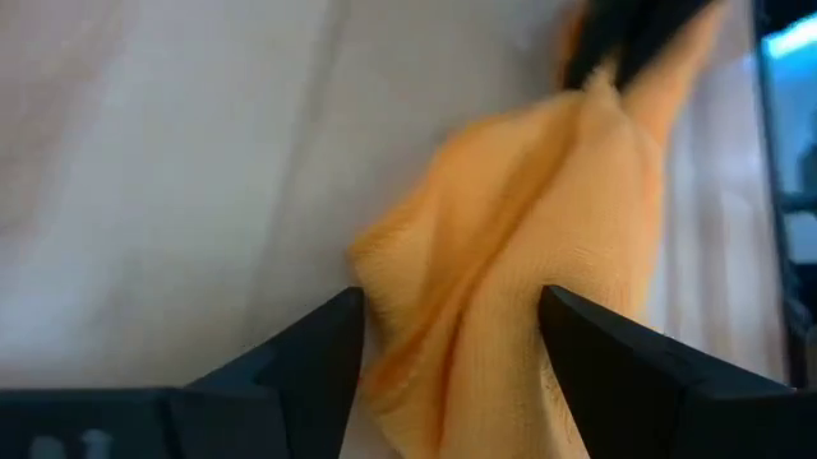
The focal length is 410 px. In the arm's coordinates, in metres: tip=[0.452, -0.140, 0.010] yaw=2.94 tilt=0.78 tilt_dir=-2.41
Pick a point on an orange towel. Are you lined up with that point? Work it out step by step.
Orange towel: at (529, 214)
Spot straight below the gripper: (450, 305)
Error right in the image ≈ 0.020 m
Error up in the image ≈ 0.024 m
Image right, in the arm's axes = (cos(yaw), sin(yaw)) = (cos(2.94), sin(2.94)) = (-0.980, 0.200)
Image up, in the arm's axes = (-sin(yaw), cos(yaw)) = (-0.200, -0.980)
Move = error right × image right + error up × image up = 0.020 × (-0.980, 0.200) + 0.024 × (-0.200, -0.980) = (-0.024, -0.020) m
New position = tip + move = (0.452, -0.140) + (-0.024, -0.020) = (0.428, -0.160) m
Length of the move = √((-0.024)² + (-0.020)²) = 0.031 m
Lined up (within 0.02 m)? 0.031 ≥ 0.02, so no
